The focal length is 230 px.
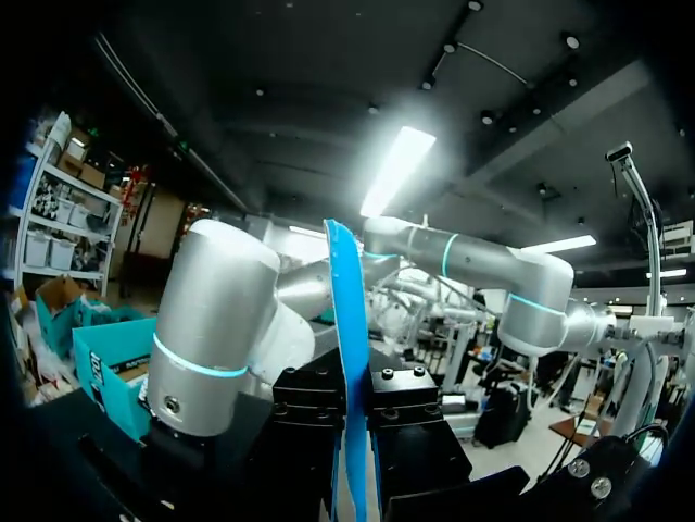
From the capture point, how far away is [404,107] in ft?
5.575

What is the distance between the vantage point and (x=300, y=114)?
80.70 inches

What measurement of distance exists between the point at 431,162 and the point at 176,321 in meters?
2.763

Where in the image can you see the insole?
(348, 326)

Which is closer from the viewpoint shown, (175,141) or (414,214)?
(175,141)

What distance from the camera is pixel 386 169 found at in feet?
6.842

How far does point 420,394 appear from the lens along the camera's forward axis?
3.06 inches

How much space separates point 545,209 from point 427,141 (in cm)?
224.9

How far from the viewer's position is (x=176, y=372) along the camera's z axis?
0.371 feet

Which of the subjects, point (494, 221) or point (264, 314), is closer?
point (264, 314)

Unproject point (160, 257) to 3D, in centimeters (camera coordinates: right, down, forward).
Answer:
(-333.3, -17.8, 290.3)

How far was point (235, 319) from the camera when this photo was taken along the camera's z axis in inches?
5.66

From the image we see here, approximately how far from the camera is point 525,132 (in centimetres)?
114.6

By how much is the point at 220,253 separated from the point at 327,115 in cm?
247.6

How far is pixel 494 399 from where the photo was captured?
4.778ft

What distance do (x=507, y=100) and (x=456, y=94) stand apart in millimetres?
448

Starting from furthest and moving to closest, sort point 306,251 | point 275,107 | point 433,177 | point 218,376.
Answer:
point 306,251
point 433,177
point 275,107
point 218,376

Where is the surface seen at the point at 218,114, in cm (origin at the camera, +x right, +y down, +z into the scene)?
(-170.2, -192.1, 203.7)
